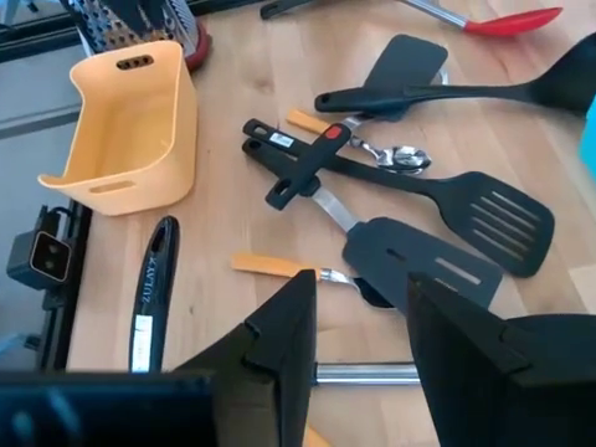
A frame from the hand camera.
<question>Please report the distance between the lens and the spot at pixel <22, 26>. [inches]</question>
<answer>I'd estimate 27.2 inches.</answer>
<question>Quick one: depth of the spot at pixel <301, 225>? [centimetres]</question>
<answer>About 42.1 centimetres.</answer>
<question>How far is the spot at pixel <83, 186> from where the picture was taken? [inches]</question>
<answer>Close to 16.0 inches.</answer>
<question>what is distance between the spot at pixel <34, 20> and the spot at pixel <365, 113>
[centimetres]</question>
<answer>About 59.9 centimetres apart.</answer>
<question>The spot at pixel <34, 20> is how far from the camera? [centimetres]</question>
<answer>The spot at pixel <34, 20> sits about 69.4 centimetres away.</answer>
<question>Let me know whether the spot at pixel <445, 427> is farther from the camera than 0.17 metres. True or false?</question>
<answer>False.</answer>
